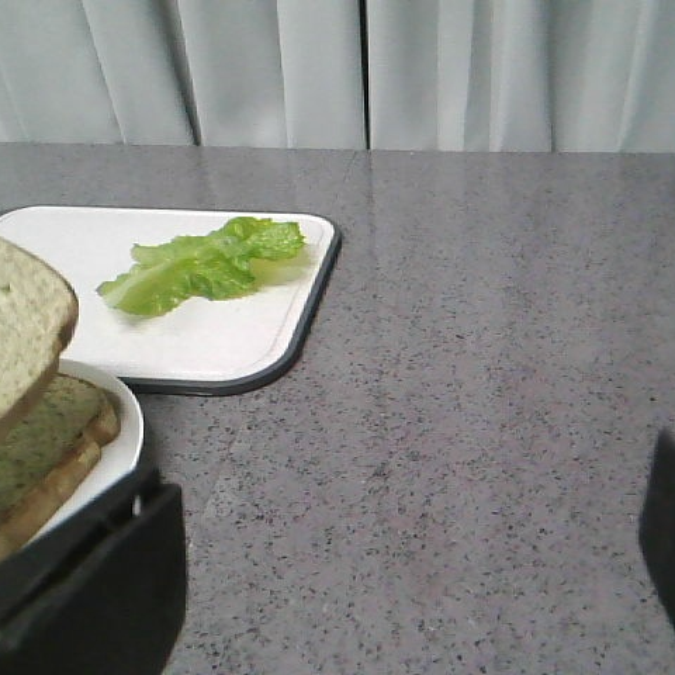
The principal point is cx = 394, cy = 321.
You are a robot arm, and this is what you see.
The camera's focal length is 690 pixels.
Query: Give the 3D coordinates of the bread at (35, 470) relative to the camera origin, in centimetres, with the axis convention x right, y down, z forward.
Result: (-16.8, 6.9, 32.6)
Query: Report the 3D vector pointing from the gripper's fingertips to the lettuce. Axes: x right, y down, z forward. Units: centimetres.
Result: (-14.1, -7.2, 39.2)
